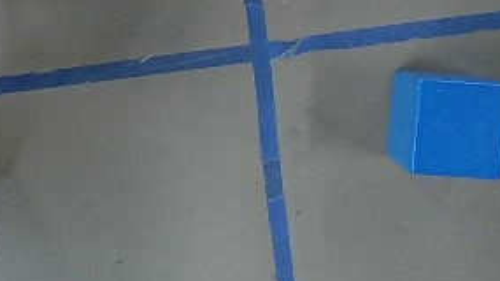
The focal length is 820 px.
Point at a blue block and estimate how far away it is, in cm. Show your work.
Location: (451, 122)
Opposite edges: (445, 174), (455, 76)
Size in pixels = √((455 - 445)² + (174 - 76)²) = 99 px
True size ≈ 4.9 cm
Distance from the camera = focal length · true size / size in pixels = 820 · 4.9 / 99 = 40.6 cm
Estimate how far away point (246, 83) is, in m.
0.45
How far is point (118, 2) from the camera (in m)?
0.45
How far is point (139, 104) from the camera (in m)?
0.45
